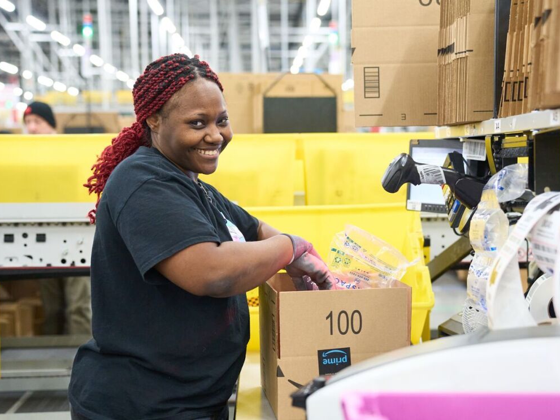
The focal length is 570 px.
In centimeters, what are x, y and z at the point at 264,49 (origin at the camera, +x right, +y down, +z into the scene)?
(-32, -345, 1218)

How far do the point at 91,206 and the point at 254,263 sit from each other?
1755mm

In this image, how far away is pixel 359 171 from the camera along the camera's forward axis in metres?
3.33

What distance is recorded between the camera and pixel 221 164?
326 cm

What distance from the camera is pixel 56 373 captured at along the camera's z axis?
3.44m

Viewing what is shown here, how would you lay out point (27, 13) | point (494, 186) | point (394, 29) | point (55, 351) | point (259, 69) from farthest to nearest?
1. point (259, 69)
2. point (27, 13)
3. point (55, 351)
4. point (394, 29)
5. point (494, 186)

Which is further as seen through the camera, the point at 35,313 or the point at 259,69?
the point at 259,69

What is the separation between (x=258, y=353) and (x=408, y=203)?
0.93m

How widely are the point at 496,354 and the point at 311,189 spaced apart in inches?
103

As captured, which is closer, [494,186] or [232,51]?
[494,186]

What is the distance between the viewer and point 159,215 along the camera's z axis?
1227 mm

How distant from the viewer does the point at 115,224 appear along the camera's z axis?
1.32 metres

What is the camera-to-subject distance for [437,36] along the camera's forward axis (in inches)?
70.7

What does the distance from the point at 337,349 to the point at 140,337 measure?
0.48 meters

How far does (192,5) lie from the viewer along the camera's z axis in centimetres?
1577

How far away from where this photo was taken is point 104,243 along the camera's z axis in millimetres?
1398

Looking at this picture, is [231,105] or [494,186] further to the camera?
[231,105]

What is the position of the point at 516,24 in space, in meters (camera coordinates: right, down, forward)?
(0.54, -0.42, 1.27)

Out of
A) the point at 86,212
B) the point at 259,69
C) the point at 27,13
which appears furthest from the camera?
the point at 259,69

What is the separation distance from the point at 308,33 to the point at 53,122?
8644 millimetres

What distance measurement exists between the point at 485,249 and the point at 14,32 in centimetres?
1518

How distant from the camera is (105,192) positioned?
136cm

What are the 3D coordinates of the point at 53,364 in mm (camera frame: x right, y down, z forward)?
(-1402, 956, 3571)
